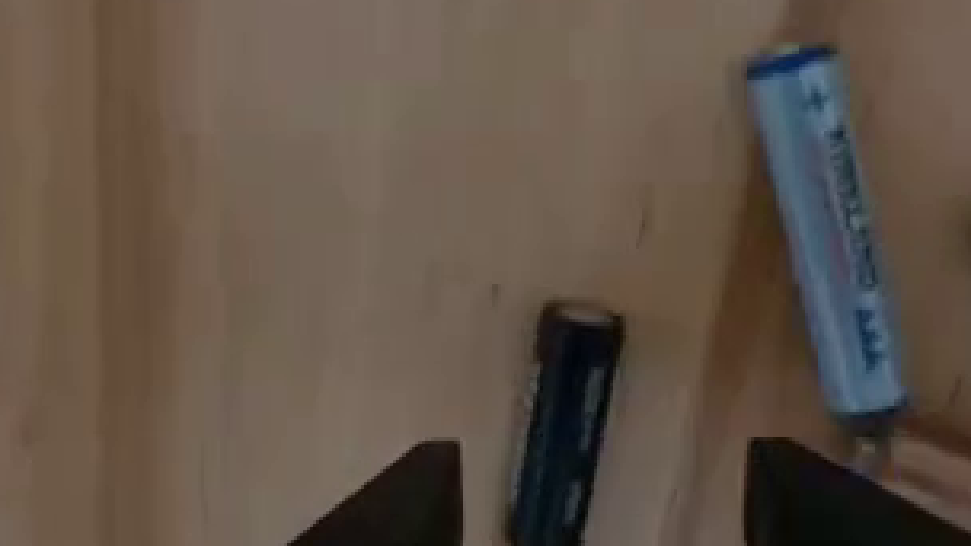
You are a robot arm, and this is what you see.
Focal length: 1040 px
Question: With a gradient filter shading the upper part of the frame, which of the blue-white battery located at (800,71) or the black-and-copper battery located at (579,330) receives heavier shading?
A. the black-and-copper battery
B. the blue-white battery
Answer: B.

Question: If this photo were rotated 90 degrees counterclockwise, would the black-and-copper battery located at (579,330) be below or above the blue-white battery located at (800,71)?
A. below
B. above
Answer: A.

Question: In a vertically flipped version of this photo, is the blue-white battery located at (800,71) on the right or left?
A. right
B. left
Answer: A.

